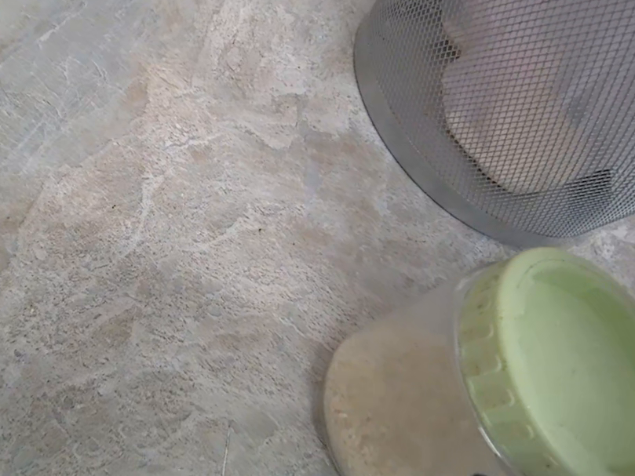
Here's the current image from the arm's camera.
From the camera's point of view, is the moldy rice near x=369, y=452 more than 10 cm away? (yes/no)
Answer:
Yes.
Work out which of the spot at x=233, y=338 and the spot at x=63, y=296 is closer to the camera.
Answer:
Looks like the spot at x=63, y=296.
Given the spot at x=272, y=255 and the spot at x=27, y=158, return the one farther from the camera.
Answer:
The spot at x=272, y=255 lies farther out.
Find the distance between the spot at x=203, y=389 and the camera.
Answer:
About 22.4 cm from the camera.
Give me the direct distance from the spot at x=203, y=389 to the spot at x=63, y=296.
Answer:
They're about 7.1 cm apart.
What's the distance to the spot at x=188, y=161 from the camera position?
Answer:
Approximately 26.7 cm.
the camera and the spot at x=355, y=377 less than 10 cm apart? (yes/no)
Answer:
No.
